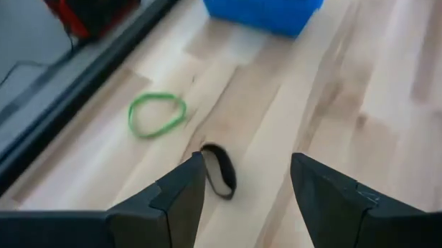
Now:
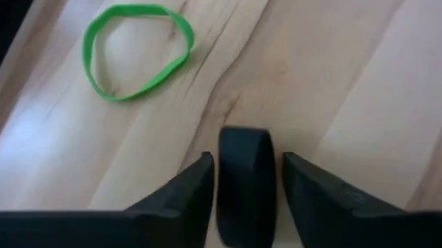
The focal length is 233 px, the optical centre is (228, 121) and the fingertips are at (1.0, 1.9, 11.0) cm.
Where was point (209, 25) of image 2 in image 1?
[193, 103]
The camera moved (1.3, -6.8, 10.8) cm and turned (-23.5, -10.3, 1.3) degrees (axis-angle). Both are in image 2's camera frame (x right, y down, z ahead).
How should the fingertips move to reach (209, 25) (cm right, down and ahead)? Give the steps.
Match in image 1: (193, 103)
Lens distortion: small
Without the rotation = (193, 103) rotated by (23.5, 10.3, -1.3) degrees = (232, -1)
Shift in y = -1 − 25 = -26 px
Pixels from centre = -1 − 121 = -122 px
Depth = (focal length × move down − pixels from centre × move ahead) ÷ shift = (233 × (-6.8) − (-122) × 10.8) ÷ (-26) = (-1584.4 − (-1317.6)) ÷ (-26) = -266.8 ÷ (-26) = 10.3 cm
Right of the camera = (x − centre x) × depth ÷ focal length = (209 − 228) × 10.3 ÷ 233 = -0.8 cm
Down from the camera = (y − centre y) × depth ÷ focal length = (25 − 121) × 10.3 ÷ 233 = -4.2 cm
From the fingertips = (right, down, depth) − fingertips = (-0.8, -4.2, 10.3) − (1.0, 1.9, 11.0) = (-1.8, -6.1, -0.7) cm
Would closing now pinch that exact spot? no
